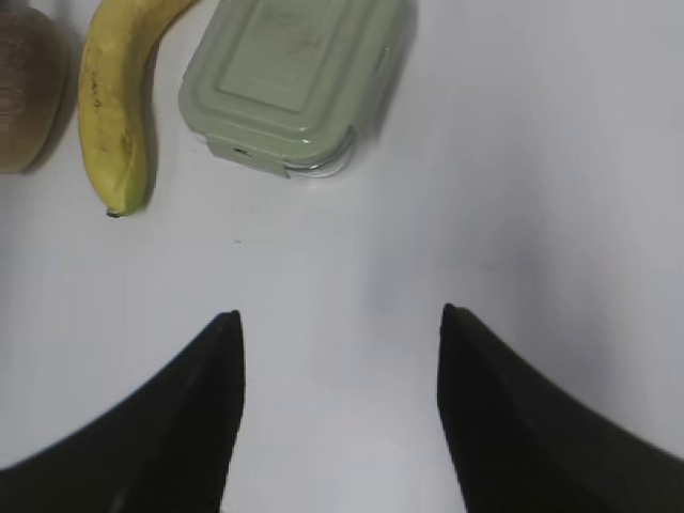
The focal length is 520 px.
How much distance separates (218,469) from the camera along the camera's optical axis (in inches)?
3.96

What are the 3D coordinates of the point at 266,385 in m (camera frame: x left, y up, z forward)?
(0.045, -0.085, 0.303)

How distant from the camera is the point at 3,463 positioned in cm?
31.4

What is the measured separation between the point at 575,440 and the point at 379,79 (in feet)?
0.818

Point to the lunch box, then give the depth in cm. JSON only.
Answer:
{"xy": [294, 80], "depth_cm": 28.1}

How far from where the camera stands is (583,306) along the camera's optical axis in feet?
0.940

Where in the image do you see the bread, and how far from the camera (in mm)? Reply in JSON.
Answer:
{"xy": [27, 87], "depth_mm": 325}

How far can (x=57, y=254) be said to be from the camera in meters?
0.345

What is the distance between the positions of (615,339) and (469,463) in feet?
0.714

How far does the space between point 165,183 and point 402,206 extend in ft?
0.514

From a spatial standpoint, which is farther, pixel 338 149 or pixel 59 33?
pixel 59 33

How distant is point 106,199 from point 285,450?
18.2 centimetres

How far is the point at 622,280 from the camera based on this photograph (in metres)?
0.287

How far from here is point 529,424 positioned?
0.074 m

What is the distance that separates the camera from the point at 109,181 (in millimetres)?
318

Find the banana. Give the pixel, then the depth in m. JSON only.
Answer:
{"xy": [119, 107], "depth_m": 0.328}

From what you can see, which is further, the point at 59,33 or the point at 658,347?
the point at 59,33

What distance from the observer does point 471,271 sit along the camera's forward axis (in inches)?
11.83

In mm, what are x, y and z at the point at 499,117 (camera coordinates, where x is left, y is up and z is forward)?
(-95, 73, 322)
